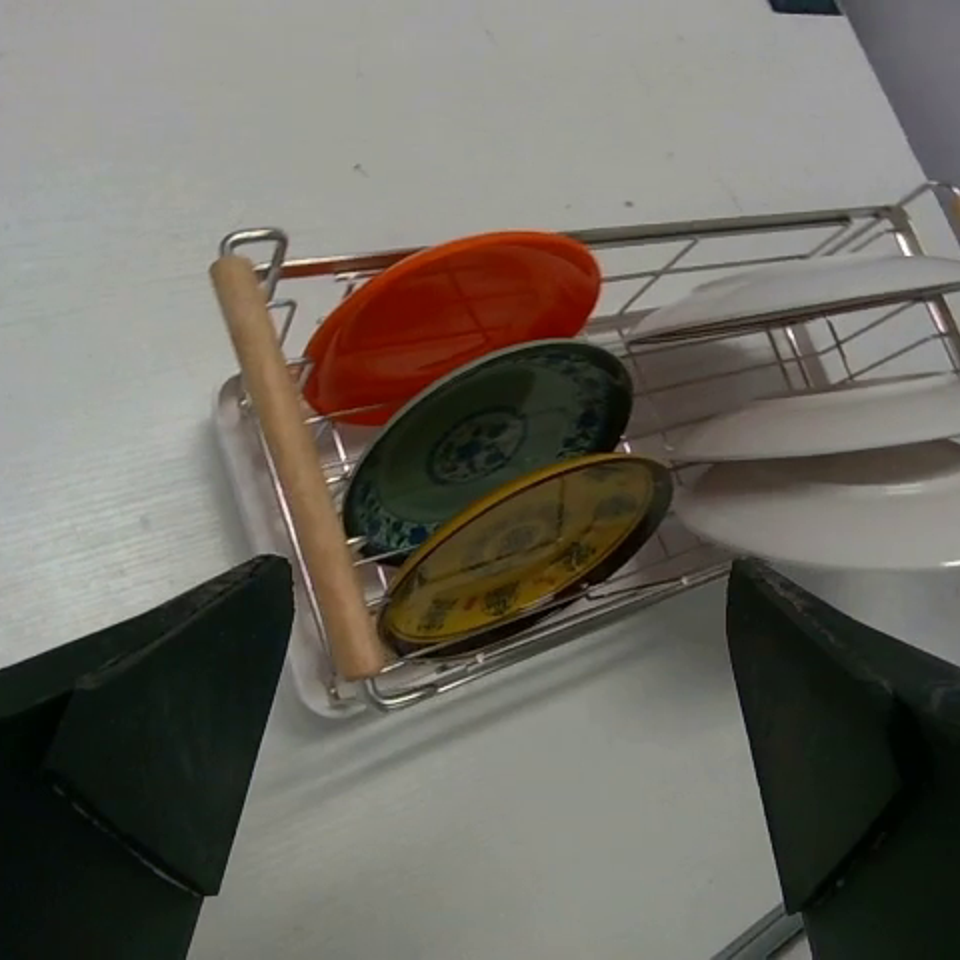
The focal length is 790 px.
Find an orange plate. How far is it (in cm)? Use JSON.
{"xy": [465, 299], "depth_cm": 33.8}
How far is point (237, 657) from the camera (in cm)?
12.3
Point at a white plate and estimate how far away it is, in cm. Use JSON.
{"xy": [937, 505], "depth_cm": 35.5}
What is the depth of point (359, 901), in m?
0.383
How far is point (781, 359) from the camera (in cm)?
58.7
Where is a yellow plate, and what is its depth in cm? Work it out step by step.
Location: (559, 529)
Endpoints: (384, 606), (670, 482)
Size in pixels = √((670 − 384)² + (606 − 482)²) = 312 px
Actual size ≈ 14.2 cm
Distance = focal length × actual size ÷ size in pixels = 790 × 14.2 ÷ 312 = 36.0 cm
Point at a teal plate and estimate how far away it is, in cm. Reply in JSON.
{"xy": [537, 405], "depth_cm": 37.2}
